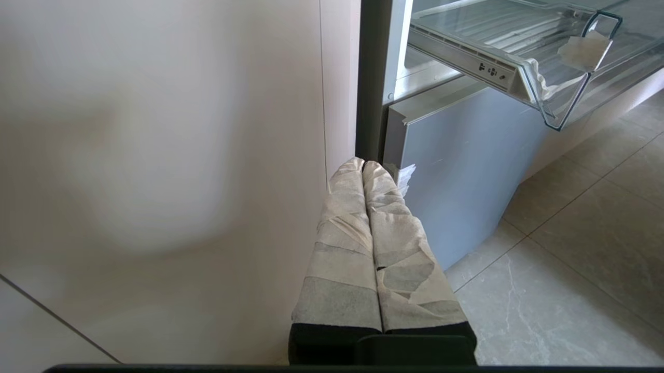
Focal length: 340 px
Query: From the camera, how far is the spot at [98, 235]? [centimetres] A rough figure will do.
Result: 44
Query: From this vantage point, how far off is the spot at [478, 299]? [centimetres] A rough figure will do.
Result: 118
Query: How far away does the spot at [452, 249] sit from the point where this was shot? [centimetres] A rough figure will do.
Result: 112
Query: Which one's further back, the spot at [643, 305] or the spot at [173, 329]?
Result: spot at [643, 305]
